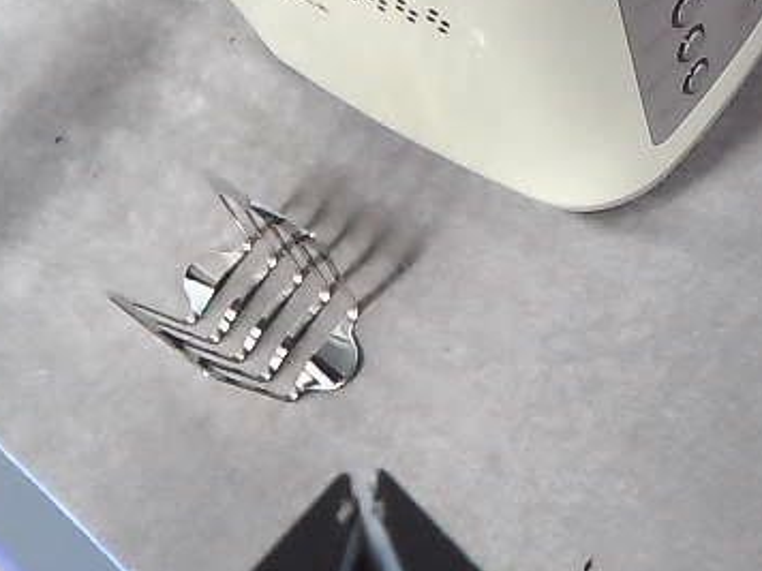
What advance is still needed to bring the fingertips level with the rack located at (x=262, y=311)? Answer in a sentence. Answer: I'd say 33.8 centimeters.
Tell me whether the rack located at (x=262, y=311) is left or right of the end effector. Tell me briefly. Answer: Confirmed: left.
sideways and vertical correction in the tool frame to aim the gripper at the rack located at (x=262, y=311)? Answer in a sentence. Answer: Move the gripper 5.0 centimeters to the left and 9.9 centimeters down.
